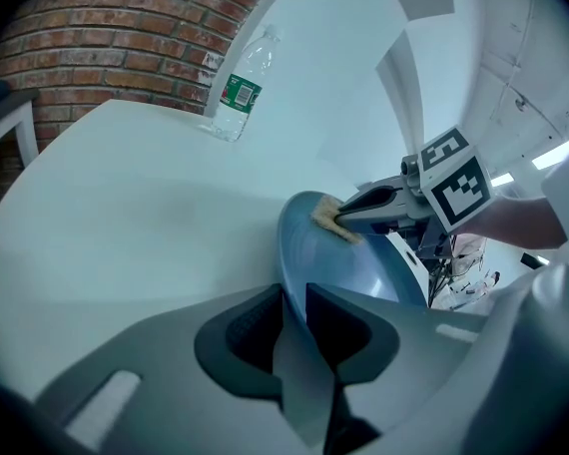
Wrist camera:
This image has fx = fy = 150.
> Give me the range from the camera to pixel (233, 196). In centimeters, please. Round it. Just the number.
17
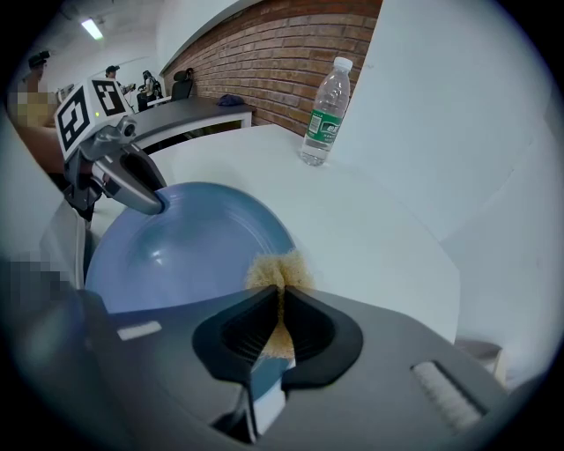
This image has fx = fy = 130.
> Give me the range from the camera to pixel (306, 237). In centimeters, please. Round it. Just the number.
18
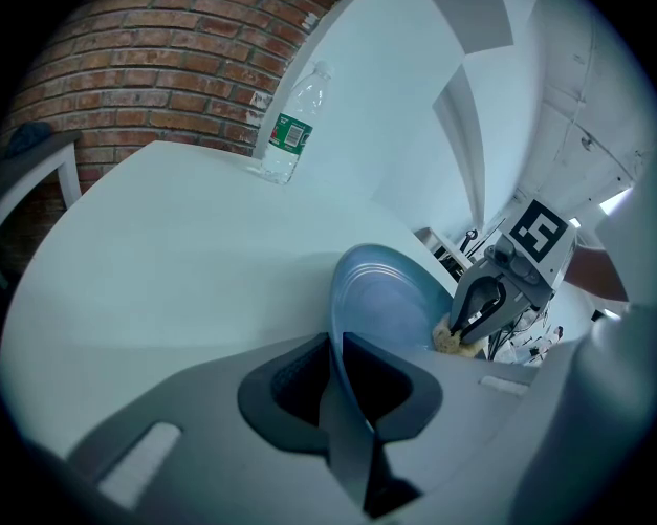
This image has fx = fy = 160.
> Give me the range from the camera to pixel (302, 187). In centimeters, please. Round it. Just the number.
32
